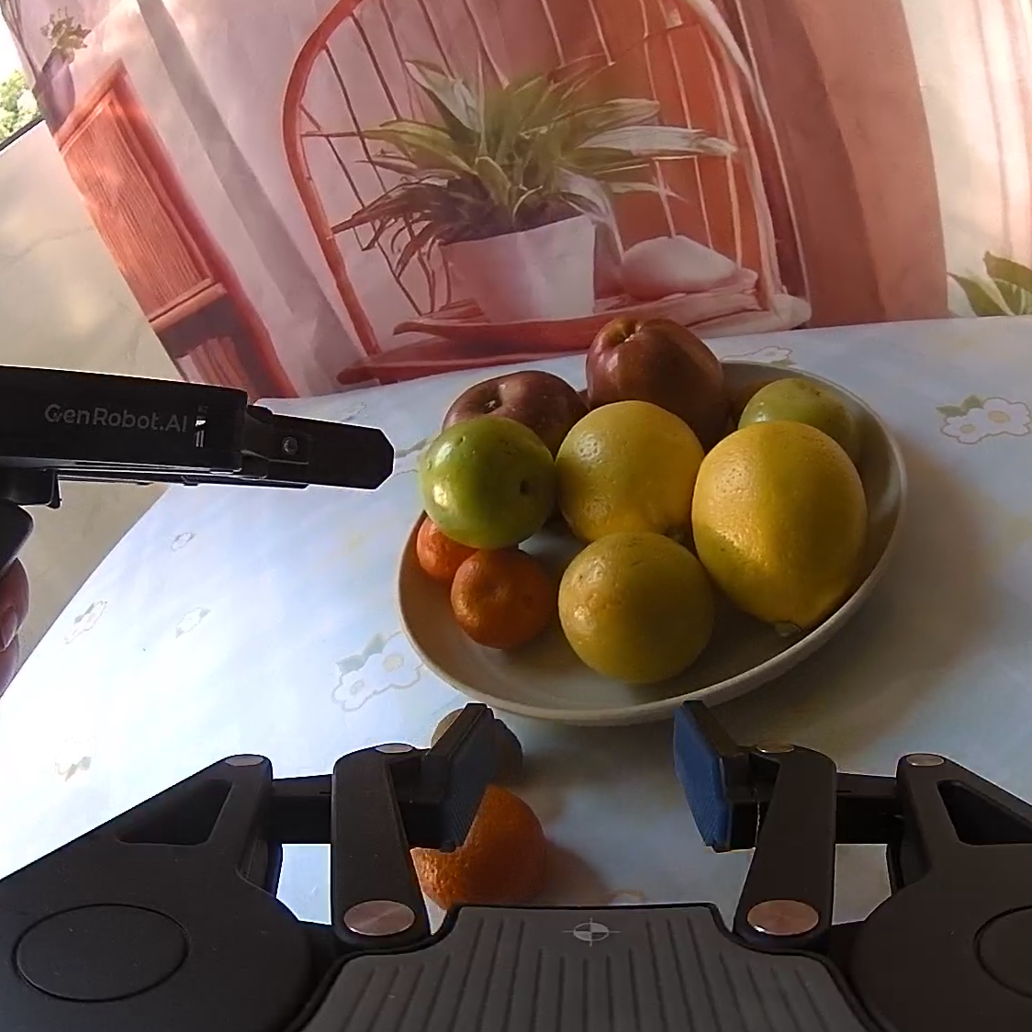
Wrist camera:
**Where would the yellow fruit seen at (x=779, y=513) land, top or bottom, once the image is given a quarter-turn clockwise?**
bottom

**Seen from the reverse side of a transparent slide of this photo, which side of the tangerine seen at (x=504, y=600) is the yellow fruit seen at (x=779, y=513) on: right or left?**
left

